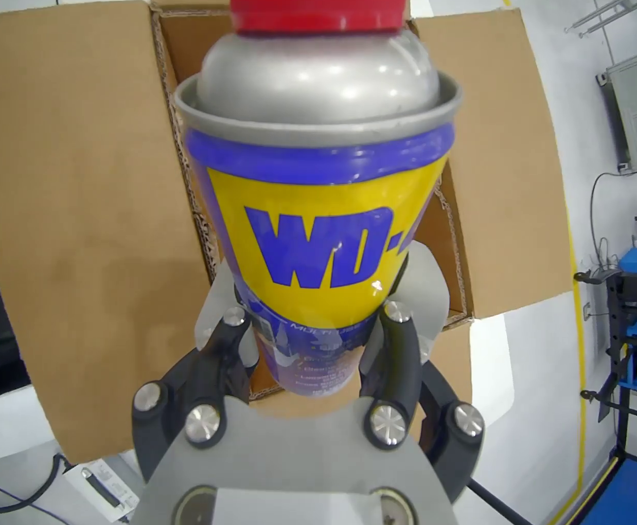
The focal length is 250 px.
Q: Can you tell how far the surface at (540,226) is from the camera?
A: About 25.0 centimeters.
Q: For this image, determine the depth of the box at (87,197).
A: About 13.7 centimeters.
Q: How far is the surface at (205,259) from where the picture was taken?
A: The surface at (205,259) sits about 16.6 centimeters away.
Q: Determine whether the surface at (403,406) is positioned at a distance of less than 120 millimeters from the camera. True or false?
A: true
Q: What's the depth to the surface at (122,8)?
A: The depth is 13.8 centimeters.
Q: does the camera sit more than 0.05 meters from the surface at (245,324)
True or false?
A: true
